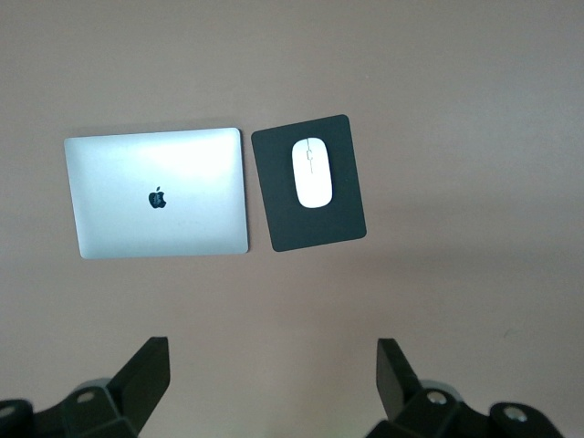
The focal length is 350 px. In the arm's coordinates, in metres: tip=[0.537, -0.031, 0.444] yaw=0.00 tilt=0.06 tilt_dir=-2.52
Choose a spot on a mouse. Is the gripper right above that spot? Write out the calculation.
Mouse: pixel (313, 182)
Where the gripper would land: (301, 227)
Gap right in the image ≈ 0.022 m
Gap up in the image ≈ 0.078 m
Image right, in the arm's axes = (cos(yaw), sin(yaw)) = (cos(0.00), sin(0.00)) = (1.000, 0.000)
Image up, in the arm's axes = (-sin(yaw), cos(yaw)) = (0.000, 1.000)
Move = gap right * image right + gap up * image up = 0.022 * (1.000, 0.000) + 0.078 * (0.000, 1.000) = (0.022, 0.078) m
Target = tip + move = (0.537, -0.031) + (0.022, 0.078) = (0.559, 0.047) m
Length of the move = sqrt(0.022^2 + 0.078^2) = 0.081 m
Lined up (within 0.02 m)? 0.081 >= 0.02, so no
